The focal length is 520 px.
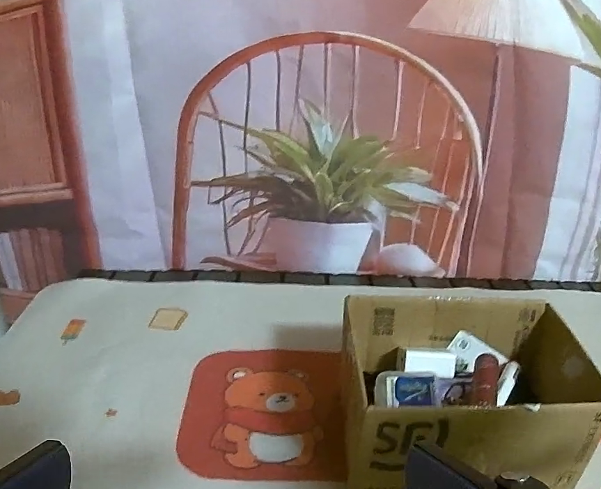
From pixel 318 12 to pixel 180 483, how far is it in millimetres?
514

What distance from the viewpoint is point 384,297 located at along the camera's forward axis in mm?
447

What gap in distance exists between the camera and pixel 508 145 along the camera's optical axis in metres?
0.635

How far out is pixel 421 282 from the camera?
69.8 centimetres

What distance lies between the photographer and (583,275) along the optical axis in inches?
28.26

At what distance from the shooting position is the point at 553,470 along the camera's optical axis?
13.78 inches

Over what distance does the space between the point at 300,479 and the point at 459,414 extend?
14.2 centimetres

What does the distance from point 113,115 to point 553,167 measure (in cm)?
57.9

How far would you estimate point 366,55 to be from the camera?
0.594 meters

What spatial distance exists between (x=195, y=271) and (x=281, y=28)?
346 mm

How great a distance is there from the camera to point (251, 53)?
0.596 metres

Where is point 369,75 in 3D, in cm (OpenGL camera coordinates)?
(8.5, 20.3, -60.6)

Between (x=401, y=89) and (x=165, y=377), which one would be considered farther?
(x=401, y=89)

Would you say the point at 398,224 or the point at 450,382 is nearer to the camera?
the point at 450,382

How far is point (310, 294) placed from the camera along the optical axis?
65.5 centimetres

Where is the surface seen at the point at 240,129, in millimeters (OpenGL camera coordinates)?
(-72, 144, -641)

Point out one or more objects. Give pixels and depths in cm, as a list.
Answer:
- open cardboard box (481,444): 32.8 cm
